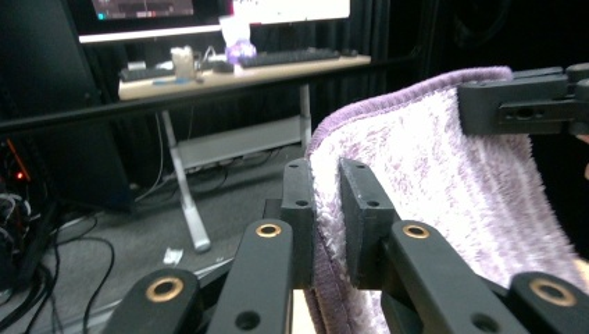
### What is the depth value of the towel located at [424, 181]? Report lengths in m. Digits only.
0.131

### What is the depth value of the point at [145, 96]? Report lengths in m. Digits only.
0.968

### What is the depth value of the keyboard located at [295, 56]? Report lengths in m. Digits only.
1.373

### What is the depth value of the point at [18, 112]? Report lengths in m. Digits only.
1.325

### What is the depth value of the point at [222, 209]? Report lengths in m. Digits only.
1.643

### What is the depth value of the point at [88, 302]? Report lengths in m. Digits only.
1.145

